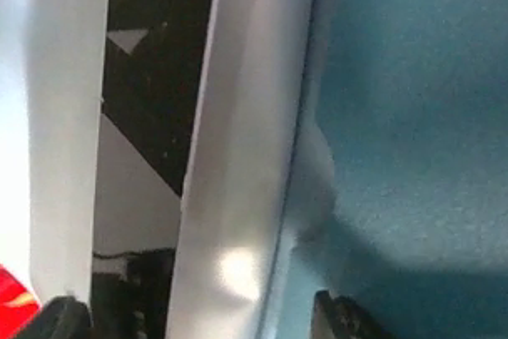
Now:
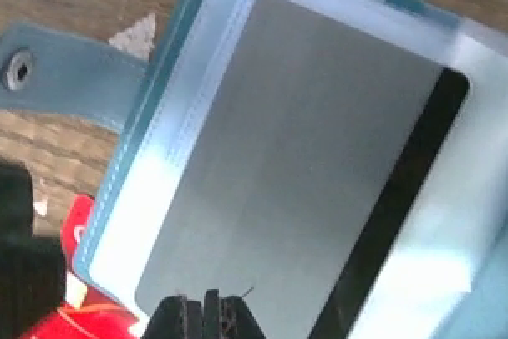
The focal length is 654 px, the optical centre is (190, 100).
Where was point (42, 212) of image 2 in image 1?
out of view
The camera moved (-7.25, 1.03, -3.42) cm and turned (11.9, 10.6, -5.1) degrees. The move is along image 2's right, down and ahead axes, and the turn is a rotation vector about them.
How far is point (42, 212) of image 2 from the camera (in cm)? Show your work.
Same point in image 1: out of view, so can't triangulate
Depth ≈ 19.7 cm
